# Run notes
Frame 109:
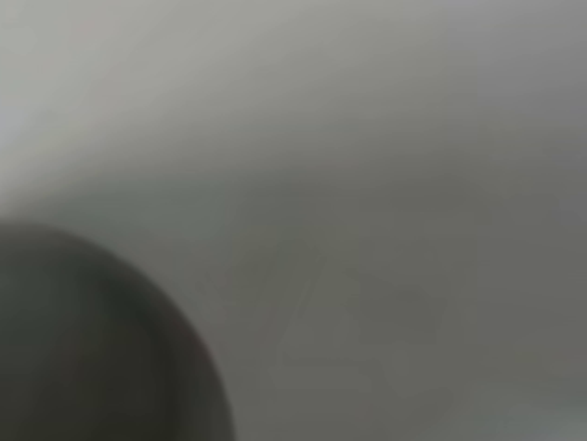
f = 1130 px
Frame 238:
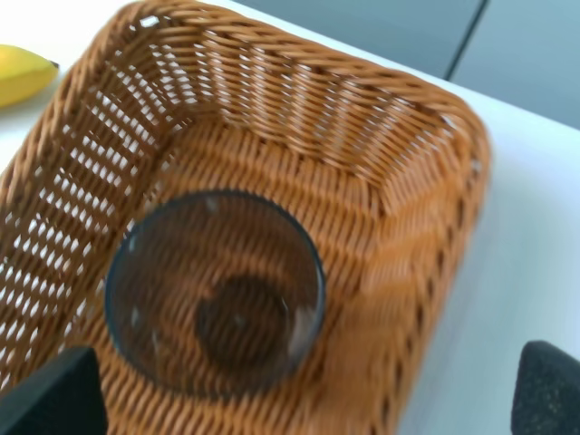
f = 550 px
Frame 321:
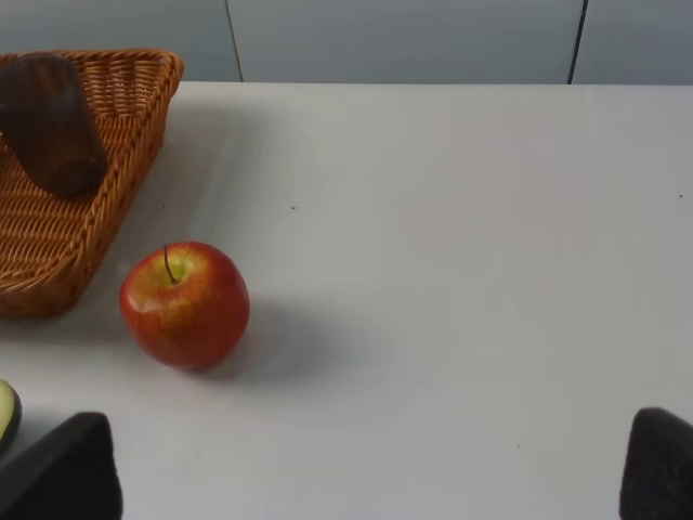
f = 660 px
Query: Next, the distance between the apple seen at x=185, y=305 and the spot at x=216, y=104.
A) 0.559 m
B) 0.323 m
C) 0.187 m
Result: B)
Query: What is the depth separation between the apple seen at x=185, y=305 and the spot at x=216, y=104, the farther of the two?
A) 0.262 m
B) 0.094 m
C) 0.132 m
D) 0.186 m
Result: A)
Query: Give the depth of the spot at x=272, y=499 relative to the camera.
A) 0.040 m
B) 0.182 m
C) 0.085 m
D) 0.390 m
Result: D)
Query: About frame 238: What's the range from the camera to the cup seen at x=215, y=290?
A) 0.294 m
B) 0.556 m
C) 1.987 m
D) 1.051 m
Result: A)
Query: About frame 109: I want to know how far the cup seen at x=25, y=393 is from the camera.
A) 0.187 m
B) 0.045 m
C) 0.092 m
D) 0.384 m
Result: A)
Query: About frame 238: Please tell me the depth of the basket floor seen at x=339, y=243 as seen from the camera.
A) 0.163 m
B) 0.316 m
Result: B)
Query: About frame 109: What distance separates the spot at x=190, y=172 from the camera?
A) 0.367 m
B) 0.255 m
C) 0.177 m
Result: C)
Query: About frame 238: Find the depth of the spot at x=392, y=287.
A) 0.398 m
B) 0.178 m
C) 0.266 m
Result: C)
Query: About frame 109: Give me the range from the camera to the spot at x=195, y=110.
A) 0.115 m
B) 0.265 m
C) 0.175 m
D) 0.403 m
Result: C)
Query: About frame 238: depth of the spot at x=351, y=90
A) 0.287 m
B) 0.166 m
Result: A)
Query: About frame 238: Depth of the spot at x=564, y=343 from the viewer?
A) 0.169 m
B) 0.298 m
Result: B)
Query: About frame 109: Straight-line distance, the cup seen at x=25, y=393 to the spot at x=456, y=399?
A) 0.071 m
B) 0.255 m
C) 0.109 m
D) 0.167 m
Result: A)
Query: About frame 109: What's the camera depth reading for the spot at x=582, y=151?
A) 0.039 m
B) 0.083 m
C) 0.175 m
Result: C)
